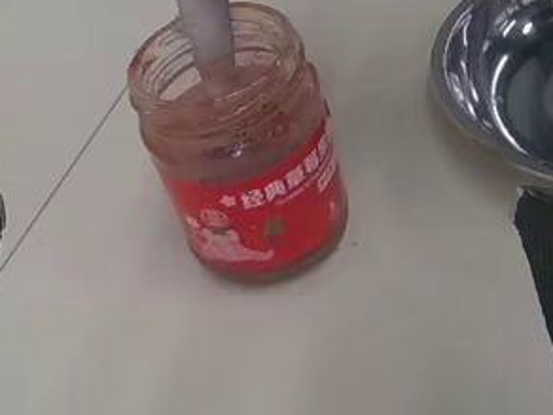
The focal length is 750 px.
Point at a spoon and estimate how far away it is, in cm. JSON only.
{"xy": [209, 29], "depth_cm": 21.4}
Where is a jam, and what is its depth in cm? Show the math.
Pixel: (239, 150)
Edge pixels: (159, 172), (328, 116)
Span in the image = sqrt((328 - 159)^2 + (172 - 116)^2) = 178 px
Real span: about 5.5 cm
Depth = focal length * real span / span in the image = 750 * 5.5 / 178 = 23.2 cm
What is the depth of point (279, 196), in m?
0.227
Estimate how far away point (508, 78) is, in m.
0.284
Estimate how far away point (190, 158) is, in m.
0.215
